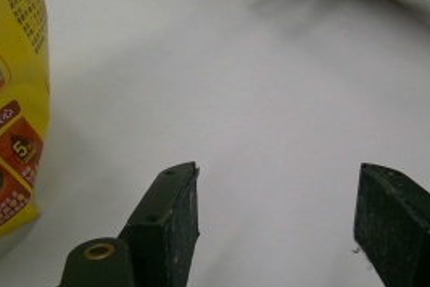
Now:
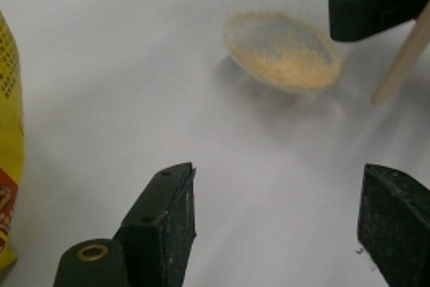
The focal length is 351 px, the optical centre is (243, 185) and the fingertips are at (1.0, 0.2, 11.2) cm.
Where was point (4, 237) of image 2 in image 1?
[29, 190]
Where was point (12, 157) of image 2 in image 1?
[38, 113]
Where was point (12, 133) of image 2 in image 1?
[39, 89]
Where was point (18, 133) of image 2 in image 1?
[44, 90]
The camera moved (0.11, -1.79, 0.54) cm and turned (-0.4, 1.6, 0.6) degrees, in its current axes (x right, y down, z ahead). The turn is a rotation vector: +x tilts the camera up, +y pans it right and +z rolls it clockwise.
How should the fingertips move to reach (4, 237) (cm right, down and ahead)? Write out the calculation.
In image 1: (29, 190)
Lens distortion: small
Corrected for the turn = (29, 190) rotated by (0.4, -1.6, -0.6) degrees = (15, 190)
Disparity in y = 190 - 237 = -47 px
Pixels from centre = 190 - 185 = 5 px
Depth = (focal length * move down - pixels from centre * move ahead) / disparity = (351 * (-1.79) - 5 * 0.54) / (-47) = (-628.29 - 2.7) / (-47) = -630.99 / (-47) = 13.4 cm
Right of the camera = (x - centre x) * depth / focal length = (4 - 243) * 13.4 / 351 = -9.1 cm
Down from the camera = (y - centre y) * depth / focal length = (237 - 185) * 13.4 / 351 = 2.0 cm
From the fingertips = (right, down, depth) - fingertips = (-9.1, 2.0, 13.4) - (1.0, 0.2, 11.2) = (-10.1, 1.8, 2.2) cm
Would the fingertips close on that exact spot? no
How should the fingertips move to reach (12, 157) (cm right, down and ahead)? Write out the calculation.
In image 1: (38, 113)
Lens distortion: small
Corrected for the turn = (38, 113) rotated by (0.4, -1.6, -0.6) degrees = (24, 111)
Disparity in y = 111 - 157 = -46 px
Pixels from centre = 111 - 185 = -74 px
Depth = (focal length * move down - pixels from centre * move ahead) / disparity = (351 * (-1.79) - (-74) * 0.54) / (-46) = (-628.29 - (-39.96)) / (-46) = -588.33 / (-46) = 12.8 cm
Right of the camera = (x - centre x) * depth / focal length = (12 - 243) * 12.8 / 351 = -8.4 cm
Down from the camera = (y - centre y) * depth / focal length = (157 - 185) * 12.8 / 351 = -1.0 cm
From the fingertips = (right, down, depth) - fingertips = (-8.4, -1.0, 12.8) - (1.0, 0.2, 11.2) = (-9.4, -1.2, 1.6) cm
Would the fingertips close on that exact spot? no
